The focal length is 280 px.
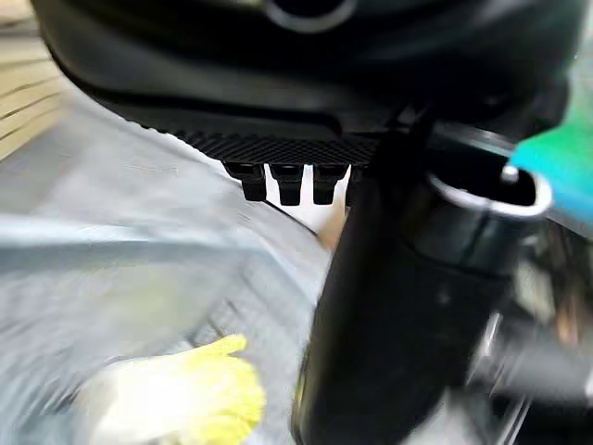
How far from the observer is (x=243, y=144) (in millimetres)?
75

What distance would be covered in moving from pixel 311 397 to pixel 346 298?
0.123 feet

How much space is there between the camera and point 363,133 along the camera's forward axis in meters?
0.062

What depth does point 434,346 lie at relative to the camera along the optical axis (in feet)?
0.203

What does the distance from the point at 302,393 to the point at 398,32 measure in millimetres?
94

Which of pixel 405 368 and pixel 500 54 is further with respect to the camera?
pixel 405 368

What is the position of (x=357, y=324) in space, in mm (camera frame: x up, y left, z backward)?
(-21, -11, -66)

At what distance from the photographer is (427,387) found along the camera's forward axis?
0.068 m

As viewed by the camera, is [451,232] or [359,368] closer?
[451,232]

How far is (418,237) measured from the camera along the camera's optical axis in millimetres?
53

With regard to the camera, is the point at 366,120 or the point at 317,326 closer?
the point at 366,120

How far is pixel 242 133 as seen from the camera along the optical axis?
68 mm

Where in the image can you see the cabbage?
[185,398]

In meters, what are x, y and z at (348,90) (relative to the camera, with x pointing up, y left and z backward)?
(0.026, -0.007, -0.050)

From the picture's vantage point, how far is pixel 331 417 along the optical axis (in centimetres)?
8.1

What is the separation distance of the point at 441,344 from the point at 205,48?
7.2 centimetres

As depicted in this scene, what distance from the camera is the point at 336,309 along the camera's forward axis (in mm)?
71

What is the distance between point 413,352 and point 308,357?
0.111ft
